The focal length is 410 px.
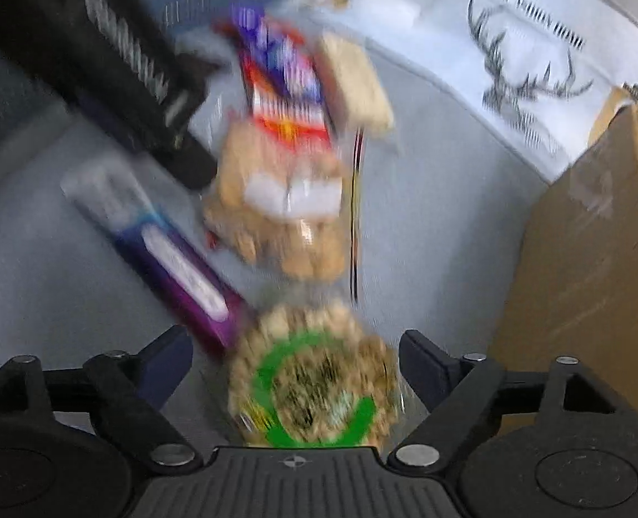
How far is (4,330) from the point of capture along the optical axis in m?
0.16

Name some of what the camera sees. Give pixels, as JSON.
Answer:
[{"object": "green ring", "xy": [311, 387]}]

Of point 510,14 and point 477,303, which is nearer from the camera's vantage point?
point 477,303

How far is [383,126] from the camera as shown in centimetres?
29.2

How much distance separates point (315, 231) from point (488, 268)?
0.15 m

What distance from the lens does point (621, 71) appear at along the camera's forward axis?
0.39 metres

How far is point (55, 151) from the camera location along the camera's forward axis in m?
0.22

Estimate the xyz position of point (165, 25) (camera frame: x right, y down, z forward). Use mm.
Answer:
(-121, -186, 277)

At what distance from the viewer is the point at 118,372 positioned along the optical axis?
83 millimetres

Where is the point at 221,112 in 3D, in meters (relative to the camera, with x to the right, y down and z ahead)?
(-0.068, -0.103, 0.275)

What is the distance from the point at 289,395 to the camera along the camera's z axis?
0.519ft

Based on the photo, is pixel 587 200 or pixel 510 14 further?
pixel 510 14

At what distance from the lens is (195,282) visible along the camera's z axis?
19.9 centimetres

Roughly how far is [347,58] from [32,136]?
250 mm

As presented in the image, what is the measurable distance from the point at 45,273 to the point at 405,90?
0.32 meters

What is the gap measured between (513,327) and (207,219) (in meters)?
0.19

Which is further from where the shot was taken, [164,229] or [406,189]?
[406,189]

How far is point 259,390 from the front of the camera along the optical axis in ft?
0.52
